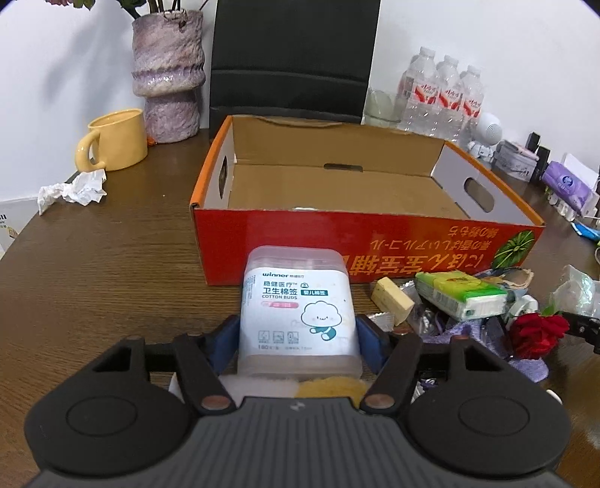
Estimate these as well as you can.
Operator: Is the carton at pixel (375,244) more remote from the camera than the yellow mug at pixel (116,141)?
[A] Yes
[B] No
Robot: B
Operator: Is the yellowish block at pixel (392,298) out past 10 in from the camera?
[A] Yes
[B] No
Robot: B
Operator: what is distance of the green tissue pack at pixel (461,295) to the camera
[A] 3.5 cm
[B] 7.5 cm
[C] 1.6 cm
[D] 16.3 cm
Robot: D
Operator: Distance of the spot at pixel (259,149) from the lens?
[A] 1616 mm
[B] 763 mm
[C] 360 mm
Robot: C
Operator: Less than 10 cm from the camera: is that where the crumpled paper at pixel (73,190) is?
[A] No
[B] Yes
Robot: A
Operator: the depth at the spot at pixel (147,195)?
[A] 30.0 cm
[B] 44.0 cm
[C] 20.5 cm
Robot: A
